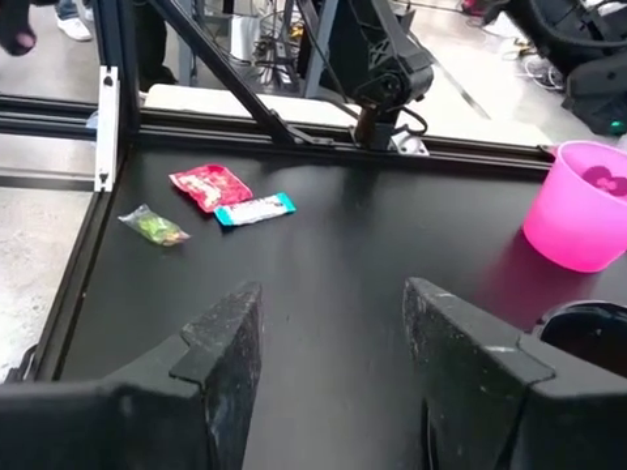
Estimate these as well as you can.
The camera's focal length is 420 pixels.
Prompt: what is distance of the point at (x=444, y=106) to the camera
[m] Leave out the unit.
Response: 2.84

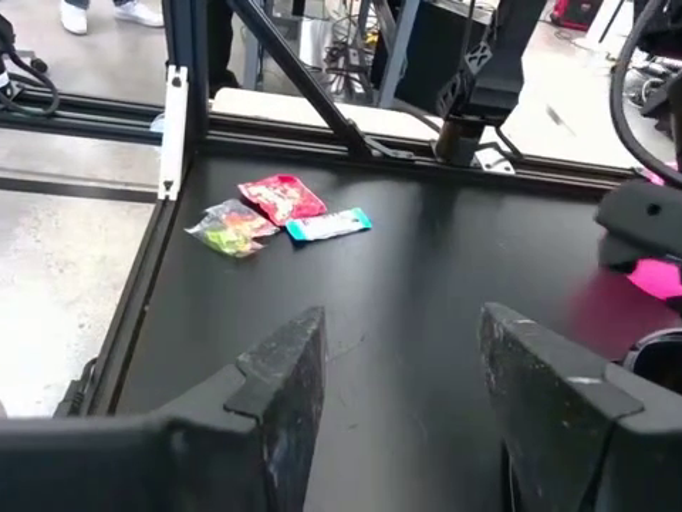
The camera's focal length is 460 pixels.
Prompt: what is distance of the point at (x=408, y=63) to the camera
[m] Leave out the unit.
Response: 2.06

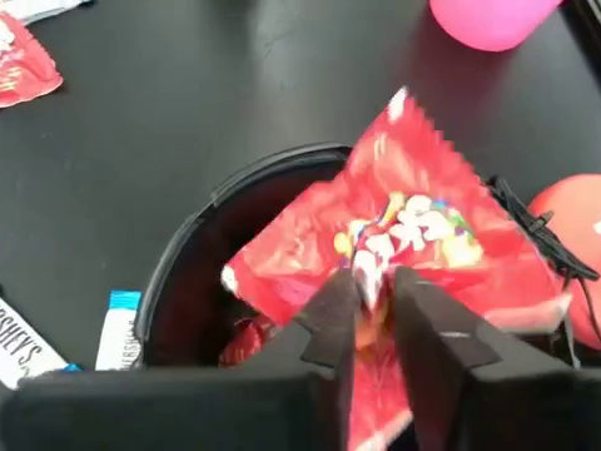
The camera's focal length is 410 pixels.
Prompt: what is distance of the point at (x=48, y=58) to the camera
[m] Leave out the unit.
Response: 0.33

